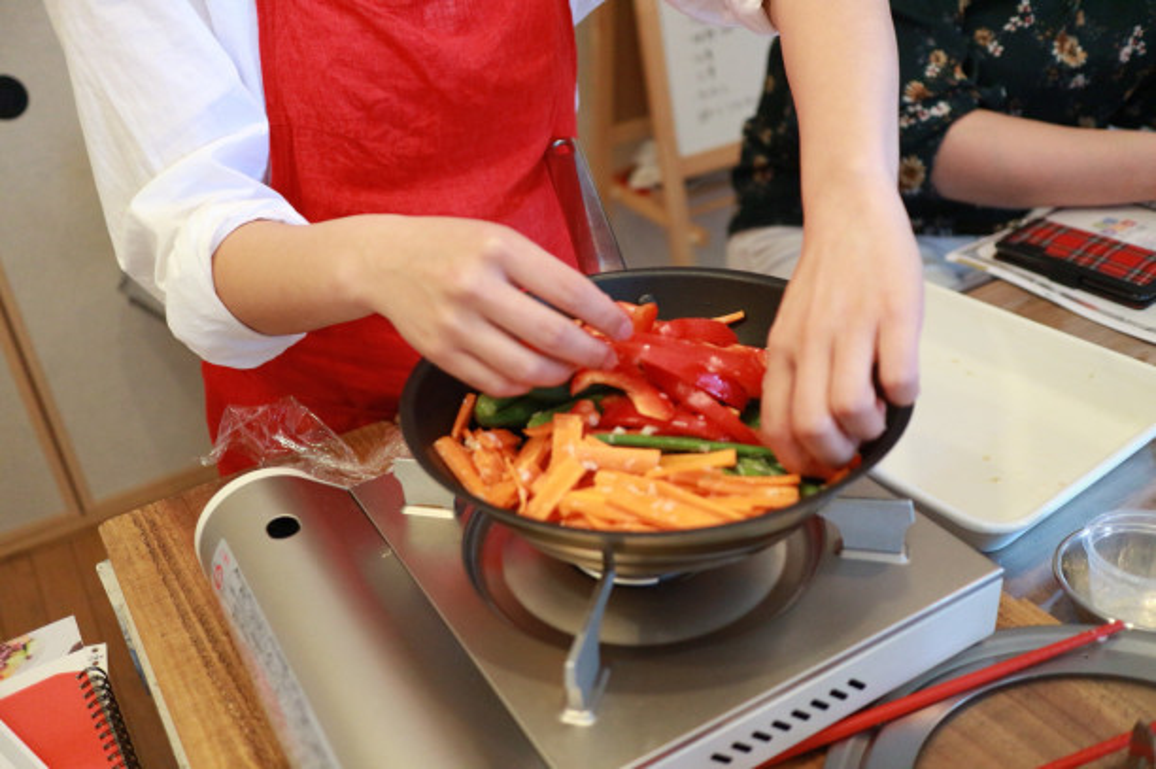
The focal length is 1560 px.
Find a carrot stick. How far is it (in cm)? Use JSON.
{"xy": [663, 494], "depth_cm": 74.8}
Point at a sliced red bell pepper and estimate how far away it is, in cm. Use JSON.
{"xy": [696, 359], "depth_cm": 79.5}
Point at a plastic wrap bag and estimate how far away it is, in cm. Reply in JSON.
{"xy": [299, 444], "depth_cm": 99.2}
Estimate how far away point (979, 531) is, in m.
0.897
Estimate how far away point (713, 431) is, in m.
0.789
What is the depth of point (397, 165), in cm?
105.6
